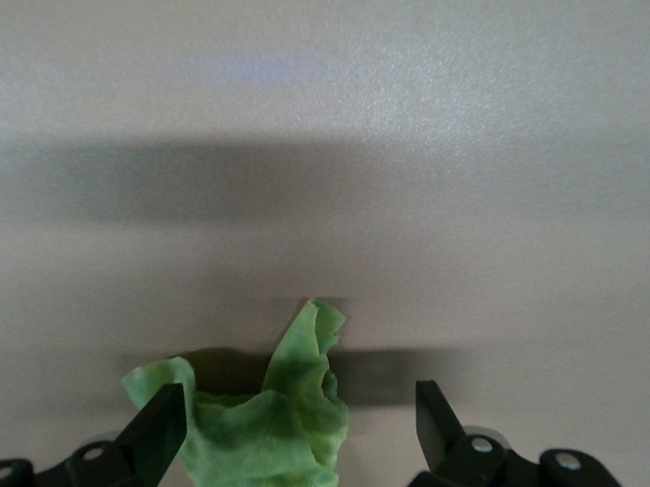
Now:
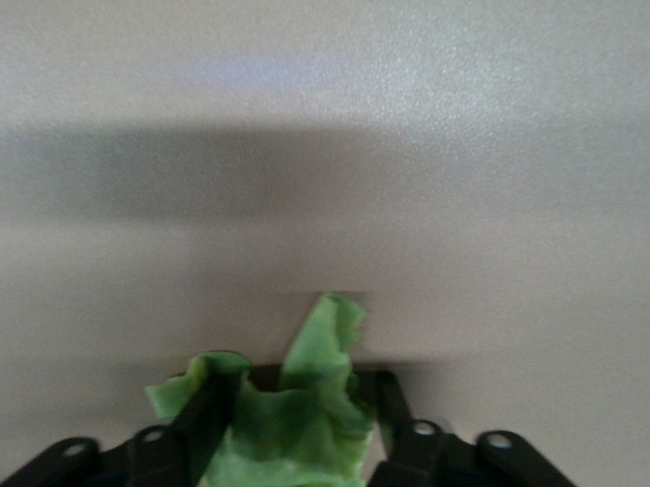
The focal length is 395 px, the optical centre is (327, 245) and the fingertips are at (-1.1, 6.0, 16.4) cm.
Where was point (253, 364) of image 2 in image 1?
[248, 356]
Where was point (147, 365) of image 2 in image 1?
[148, 356]
